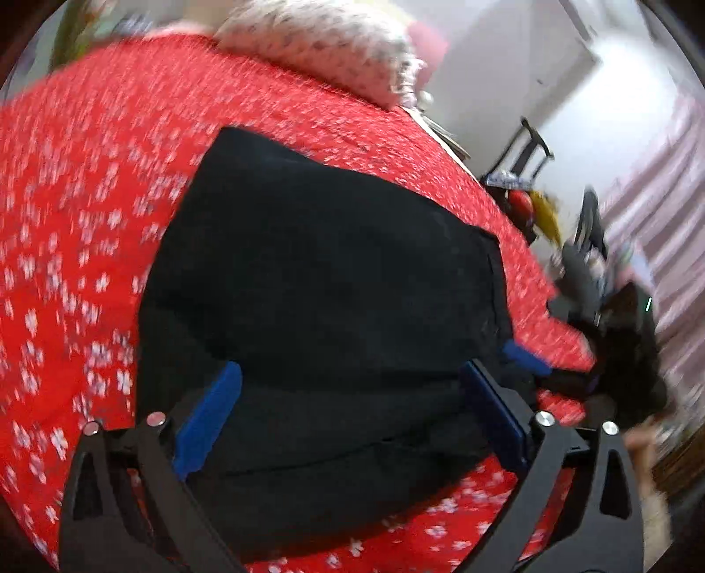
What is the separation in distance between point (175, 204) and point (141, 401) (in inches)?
5.25

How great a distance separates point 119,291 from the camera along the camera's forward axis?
0.329 ft

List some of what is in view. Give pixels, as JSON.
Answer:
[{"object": "red floral bedspread", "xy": [79, 185]}]

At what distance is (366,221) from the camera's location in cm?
16.5

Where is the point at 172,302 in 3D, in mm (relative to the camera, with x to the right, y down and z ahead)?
(-80, 6, 101)

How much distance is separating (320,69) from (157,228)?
0.82m

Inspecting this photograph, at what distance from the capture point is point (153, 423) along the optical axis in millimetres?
54

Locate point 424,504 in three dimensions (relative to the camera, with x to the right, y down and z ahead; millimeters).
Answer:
(40, 119, 109)

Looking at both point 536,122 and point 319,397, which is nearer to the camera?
point 319,397

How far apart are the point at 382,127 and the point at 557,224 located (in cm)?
126.9

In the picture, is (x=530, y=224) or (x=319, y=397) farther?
(x=530, y=224)

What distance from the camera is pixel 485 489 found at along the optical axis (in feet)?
0.42

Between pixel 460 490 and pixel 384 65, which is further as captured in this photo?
pixel 384 65

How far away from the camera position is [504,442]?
67 mm

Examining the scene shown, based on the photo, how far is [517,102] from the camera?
1.45m

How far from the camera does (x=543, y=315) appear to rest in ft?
1.37

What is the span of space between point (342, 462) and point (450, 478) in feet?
0.24

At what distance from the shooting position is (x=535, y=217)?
127.3 cm
